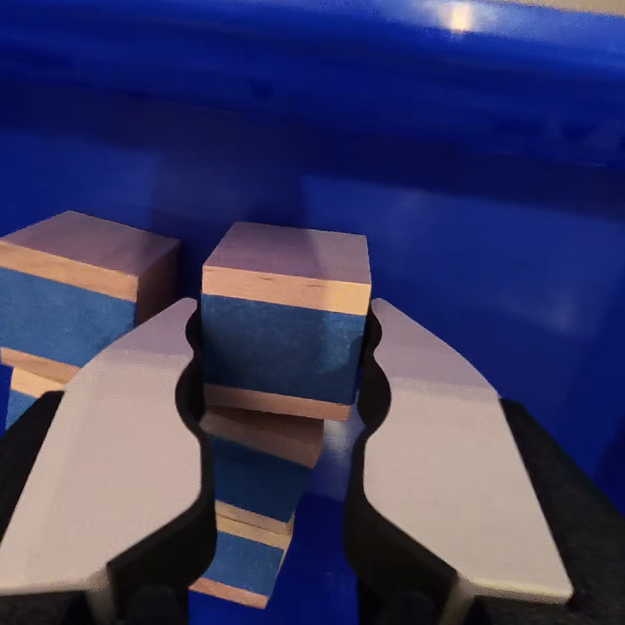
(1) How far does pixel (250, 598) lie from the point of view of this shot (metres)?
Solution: Approximately 0.170 m
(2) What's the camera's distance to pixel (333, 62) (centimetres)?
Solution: Approximately 6.1 cm
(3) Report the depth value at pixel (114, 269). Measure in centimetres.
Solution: Approximately 12.6 cm
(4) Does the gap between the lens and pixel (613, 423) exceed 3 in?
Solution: Yes
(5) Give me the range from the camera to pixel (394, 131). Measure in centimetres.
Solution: Approximately 13.5 cm
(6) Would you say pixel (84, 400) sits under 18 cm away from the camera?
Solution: Yes
